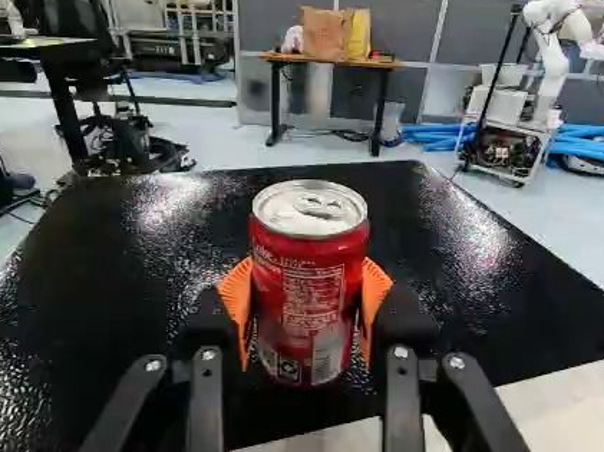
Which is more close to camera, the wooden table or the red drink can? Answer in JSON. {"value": "red drink can"}
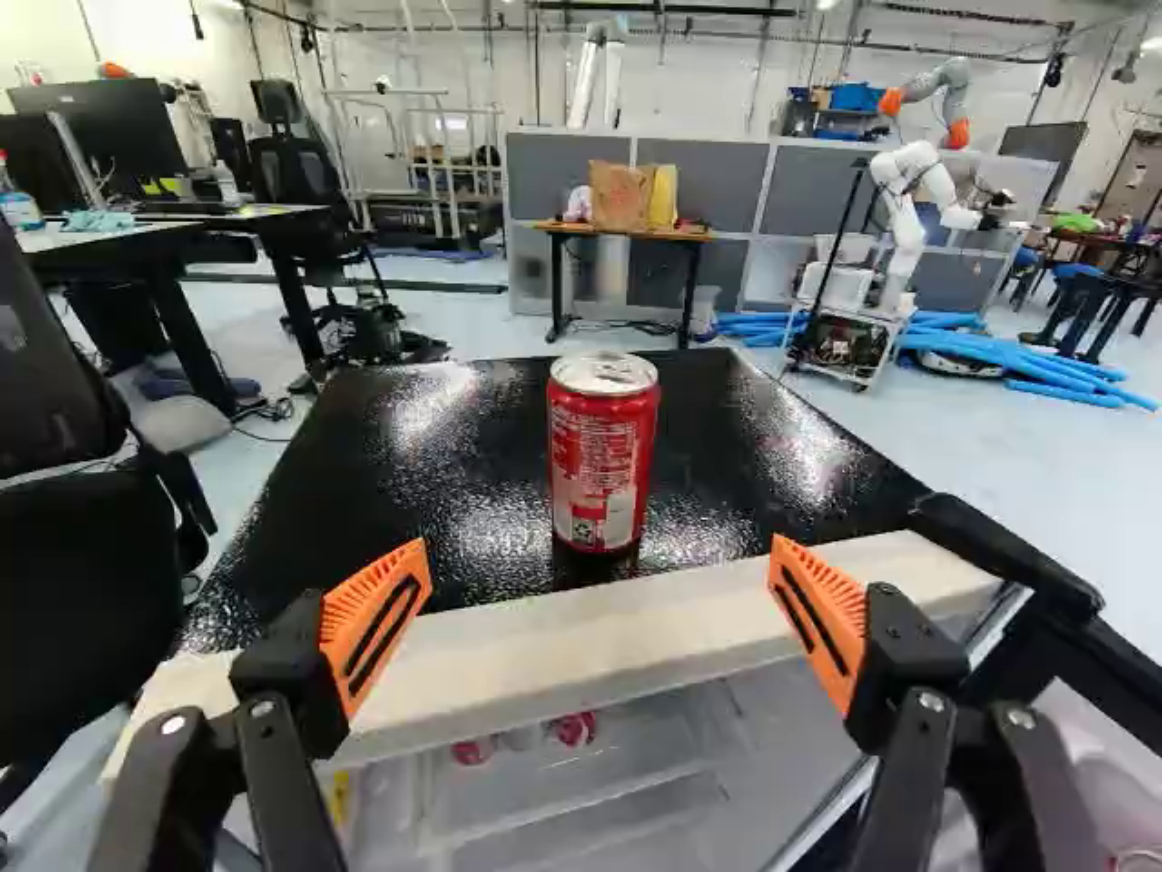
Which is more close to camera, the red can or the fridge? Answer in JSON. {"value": "red can"}
